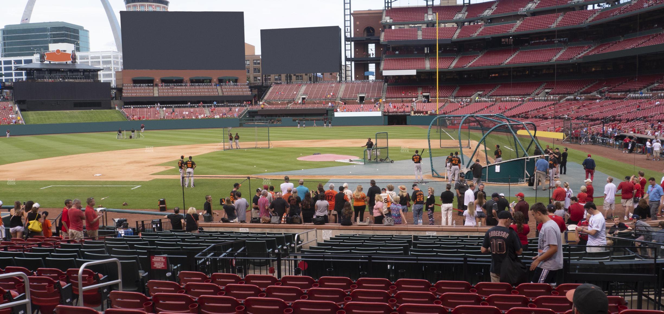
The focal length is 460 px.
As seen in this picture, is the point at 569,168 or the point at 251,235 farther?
the point at 569,168

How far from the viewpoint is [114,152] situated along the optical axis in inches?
1594

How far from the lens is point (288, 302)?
6.60m

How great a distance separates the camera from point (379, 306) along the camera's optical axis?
581 centimetres

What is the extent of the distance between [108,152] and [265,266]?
34.1 meters

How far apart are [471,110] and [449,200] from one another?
55.0 metres

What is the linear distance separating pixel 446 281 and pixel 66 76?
87942 mm

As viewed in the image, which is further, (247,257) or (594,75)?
(594,75)

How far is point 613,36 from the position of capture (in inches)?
2425

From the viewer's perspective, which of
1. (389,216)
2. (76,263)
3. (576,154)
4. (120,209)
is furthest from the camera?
(576,154)

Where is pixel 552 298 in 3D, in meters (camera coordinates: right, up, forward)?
(2.95, -1.90, 6.18)

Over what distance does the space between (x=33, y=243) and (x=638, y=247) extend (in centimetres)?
1323

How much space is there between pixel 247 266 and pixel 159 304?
163 inches

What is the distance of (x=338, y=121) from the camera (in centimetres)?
7356

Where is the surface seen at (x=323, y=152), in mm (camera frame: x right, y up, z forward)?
(-646, 339, 37312)

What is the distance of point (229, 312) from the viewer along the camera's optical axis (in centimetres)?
612

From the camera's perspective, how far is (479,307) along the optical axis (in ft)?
18.3

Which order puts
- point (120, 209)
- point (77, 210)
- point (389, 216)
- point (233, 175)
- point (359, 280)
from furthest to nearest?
point (233, 175) → point (120, 209) → point (389, 216) → point (77, 210) → point (359, 280)

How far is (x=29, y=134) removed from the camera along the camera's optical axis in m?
61.5

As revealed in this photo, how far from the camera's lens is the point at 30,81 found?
7581cm

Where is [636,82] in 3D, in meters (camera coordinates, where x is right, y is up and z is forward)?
(36.55, 8.98, 55.53)

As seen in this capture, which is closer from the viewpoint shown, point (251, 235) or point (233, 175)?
point (251, 235)

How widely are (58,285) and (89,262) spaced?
47.5 inches
